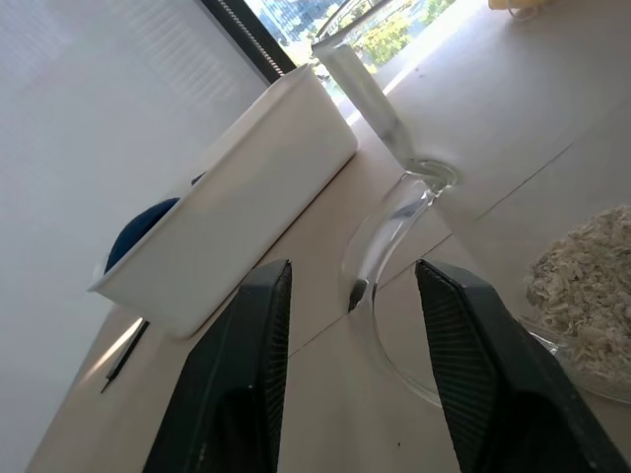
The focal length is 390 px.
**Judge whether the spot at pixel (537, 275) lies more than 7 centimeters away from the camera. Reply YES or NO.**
YES

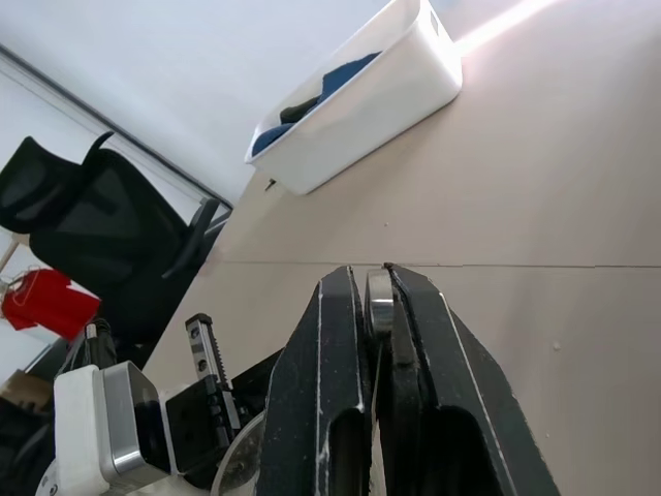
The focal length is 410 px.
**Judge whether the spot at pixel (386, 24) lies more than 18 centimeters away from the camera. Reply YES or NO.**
YES

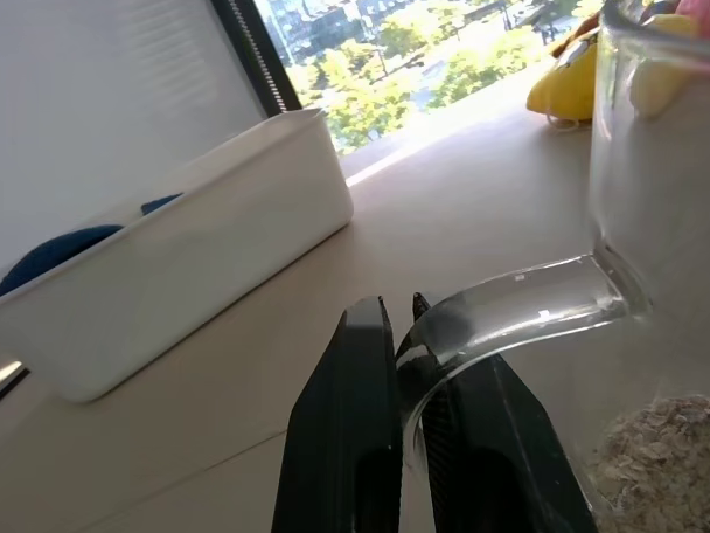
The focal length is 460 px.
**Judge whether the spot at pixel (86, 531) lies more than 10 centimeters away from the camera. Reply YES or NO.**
YES

